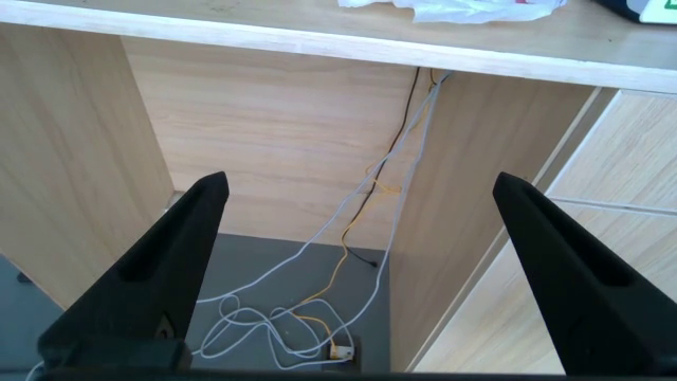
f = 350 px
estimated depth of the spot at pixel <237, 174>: 108.9cm.
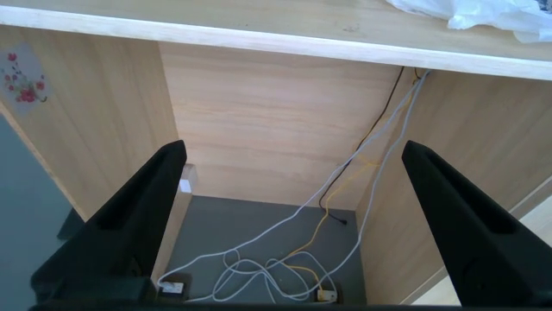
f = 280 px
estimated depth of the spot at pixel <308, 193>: 122.0cm.
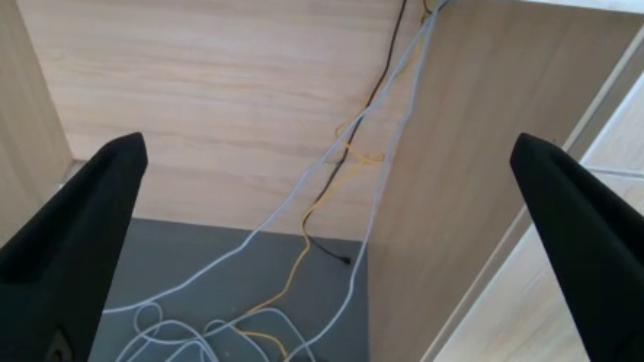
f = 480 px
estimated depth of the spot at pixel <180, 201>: 122.6cm.
